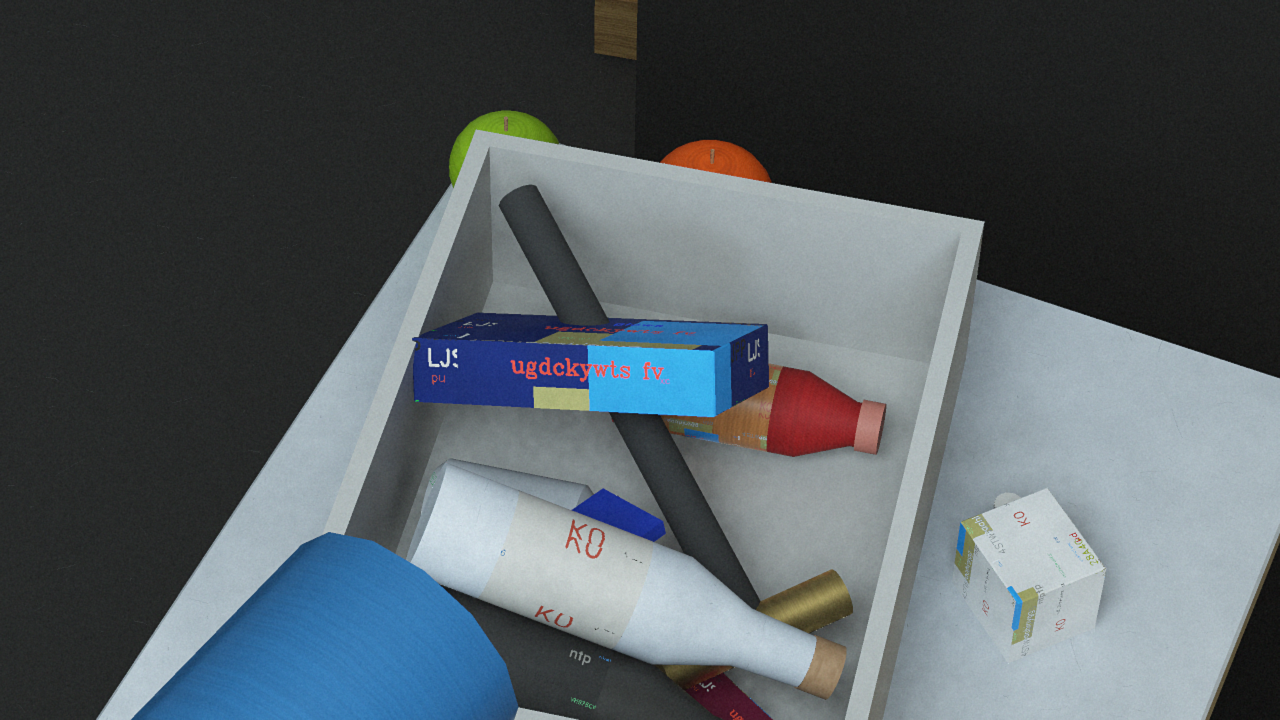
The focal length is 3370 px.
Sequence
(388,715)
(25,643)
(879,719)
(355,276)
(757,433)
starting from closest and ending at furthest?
(388,715) → (879,719) → (757,433) → (25,643) → (355,276)

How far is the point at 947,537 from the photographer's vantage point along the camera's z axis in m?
1.925

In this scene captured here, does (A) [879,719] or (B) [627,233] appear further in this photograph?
(B) [627,233]

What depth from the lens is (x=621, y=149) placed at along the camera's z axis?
3421 mm

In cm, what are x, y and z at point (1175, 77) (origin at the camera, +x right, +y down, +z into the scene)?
(35.4, -18.7, 222.8)

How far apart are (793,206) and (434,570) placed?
34.4cm

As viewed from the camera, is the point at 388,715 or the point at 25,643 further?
the point at 25,643

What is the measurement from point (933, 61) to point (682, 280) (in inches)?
15.20

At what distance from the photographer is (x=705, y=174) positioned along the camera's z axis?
6.376 ft

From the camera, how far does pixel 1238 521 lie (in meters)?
1.936

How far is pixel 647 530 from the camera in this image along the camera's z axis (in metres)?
1.819

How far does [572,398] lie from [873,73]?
1.947ft

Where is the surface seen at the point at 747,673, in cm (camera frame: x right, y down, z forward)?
(5.9, 17.3, 185.7)

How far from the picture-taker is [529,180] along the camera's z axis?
1.969 m

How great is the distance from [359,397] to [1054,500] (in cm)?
41.5

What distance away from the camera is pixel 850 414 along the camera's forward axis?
1930 millimetres

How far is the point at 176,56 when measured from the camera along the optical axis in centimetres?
349.9
